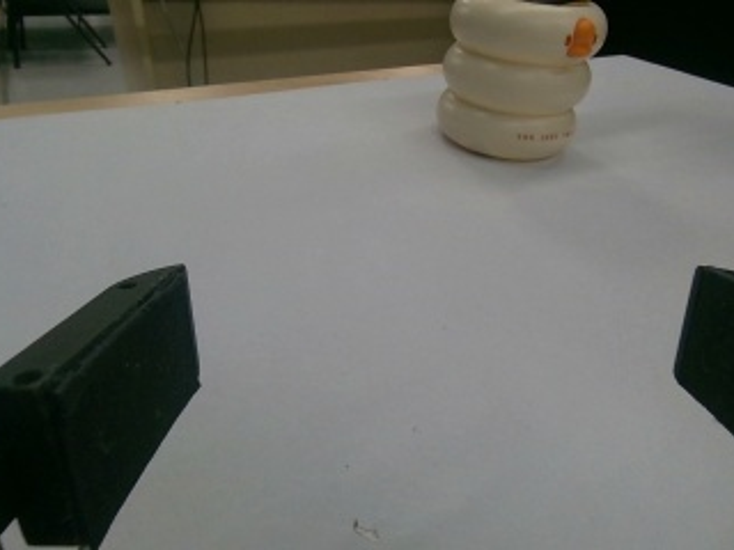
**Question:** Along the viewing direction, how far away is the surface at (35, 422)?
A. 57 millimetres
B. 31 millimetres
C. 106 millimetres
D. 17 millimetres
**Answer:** A

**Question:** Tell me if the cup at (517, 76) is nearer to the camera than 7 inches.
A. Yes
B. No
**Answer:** B

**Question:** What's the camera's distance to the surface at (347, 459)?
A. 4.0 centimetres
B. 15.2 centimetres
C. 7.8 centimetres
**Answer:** B

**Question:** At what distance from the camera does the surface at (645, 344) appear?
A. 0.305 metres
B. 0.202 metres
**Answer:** B

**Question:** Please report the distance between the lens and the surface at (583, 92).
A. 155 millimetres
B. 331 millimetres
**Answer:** B

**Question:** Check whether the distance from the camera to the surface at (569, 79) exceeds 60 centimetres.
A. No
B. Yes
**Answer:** A

